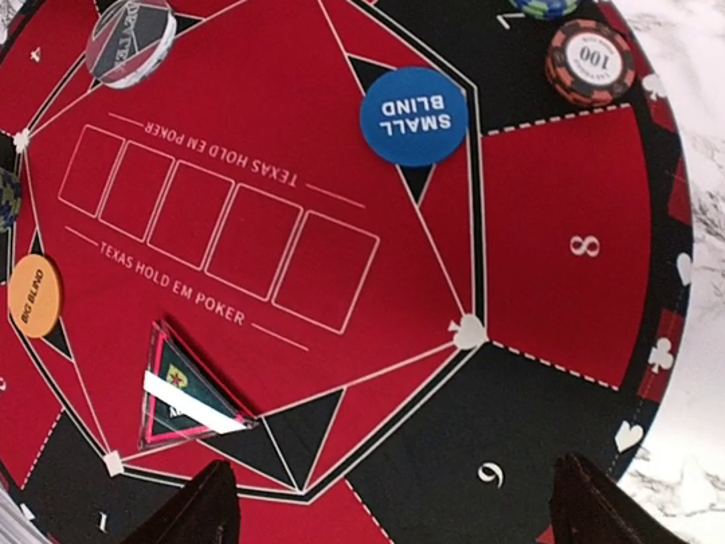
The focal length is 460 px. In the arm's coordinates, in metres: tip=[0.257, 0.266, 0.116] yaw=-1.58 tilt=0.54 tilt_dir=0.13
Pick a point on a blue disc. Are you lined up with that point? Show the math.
Blue disc: pixel (412, 108)
Where the gripper would land: (413, 391)
Offset right in the picture ≈ 0.002 m
Offset up in the picture ≈ 0.125 m
Picture right, in the arm's axes = (cos(yaw), sin(yaw)) = (cos(-1.58), sin(-1.58)) = (-0.009, -1.000)
Picture up, in the arm's axes = (-sin(yaw), cos(yaw)) = (1.000, -0.009)
Move = offset right · picture right + offset up · picture up = 0.002 · (-0.009, -1.000) + 0.125 · (1.000, -0.009) = (0.125, -0.003) m
Goal = tip + move = (0.257, 0.266) + (0.125, -0.003) = (0.382, 0.263) m
Length of the move = √(0.125² + (-0.003)²) = 0.125 m
Lined up (within 0.02 m)? 0.125 ≥ 0.02, so no
